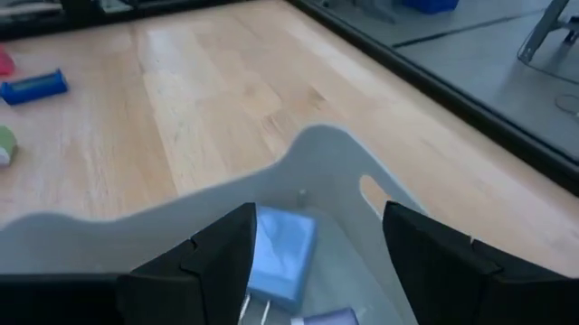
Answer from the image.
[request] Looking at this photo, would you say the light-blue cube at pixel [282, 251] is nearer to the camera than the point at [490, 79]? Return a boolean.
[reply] true
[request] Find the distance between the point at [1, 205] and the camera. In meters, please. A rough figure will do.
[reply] about 0.24 m
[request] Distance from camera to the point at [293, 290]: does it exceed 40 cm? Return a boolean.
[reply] false
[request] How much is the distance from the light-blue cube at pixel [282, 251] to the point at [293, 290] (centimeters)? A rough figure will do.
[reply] about 2 cm
